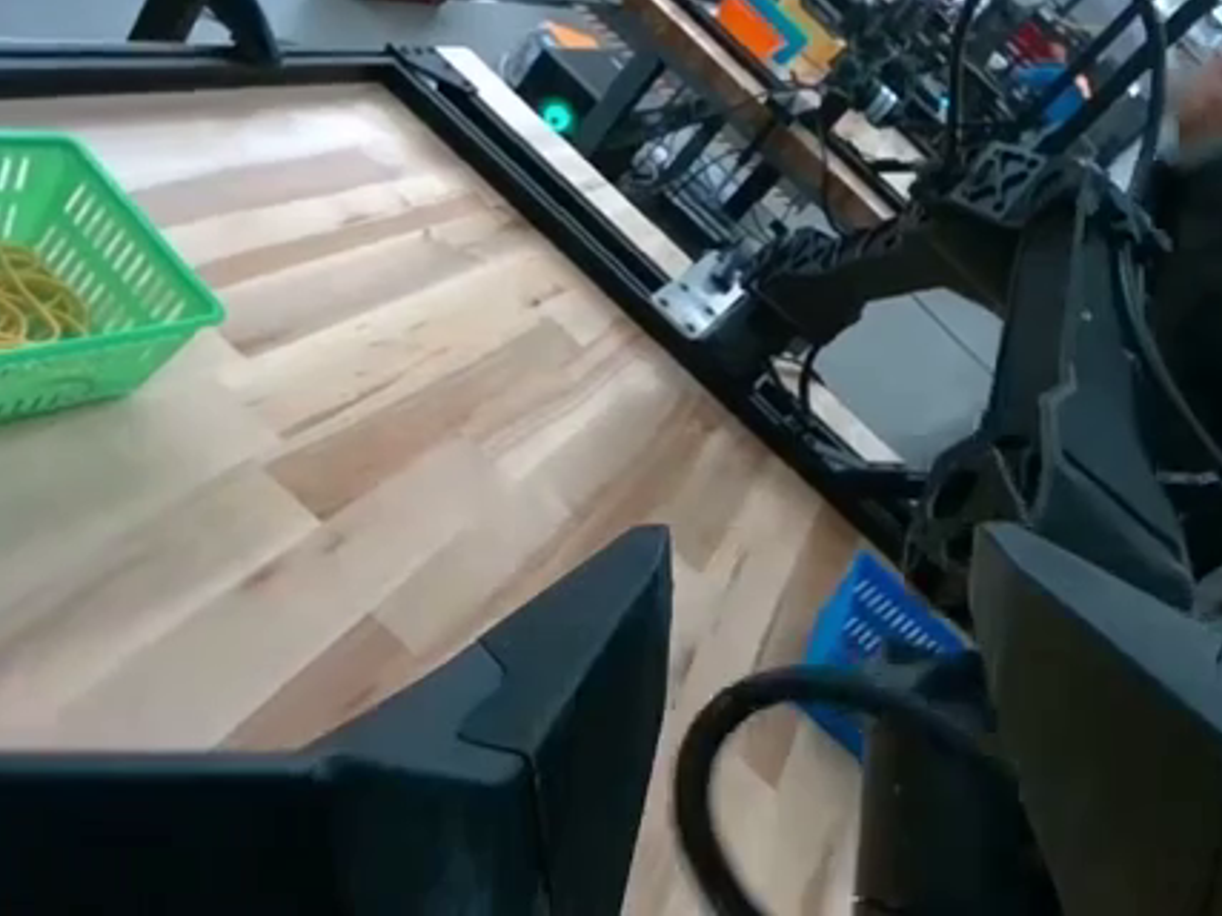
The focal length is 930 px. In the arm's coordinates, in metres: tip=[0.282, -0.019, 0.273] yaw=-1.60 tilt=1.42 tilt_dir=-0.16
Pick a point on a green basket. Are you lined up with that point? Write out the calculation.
Green basket: pixel (15, 181)
Spot straight below the gripper: below the picture
Gap right in the picture ≈ -0.219 m
Gap up in the picture ≈ 0.302 m
Picture right, in the arm's axes = (cos(yaw), sin(yaw)) = (cos(-1.60), sin(-1.60)) = (-0.029, -1.000)
Picture up, in the arm's axes = (-sin(yaw), cos(yaw)) = (1.000, -0.029)
Move = gap right * picture right + gap up * picture up = -0.219 * (-0.029, -1.000) + 0.302 * (1.000, -0.029) = (0.308, 0.210) m
Target = tip + move = (0.282, -0.019) + (0.308, 0.210) = (0.590, 0.191) m
Length of the move = sqrt(0.308^2 + 0.210^2) = 0.373 m
Lined up (within 0.02 m)? 0.373 >= 0.02, so no
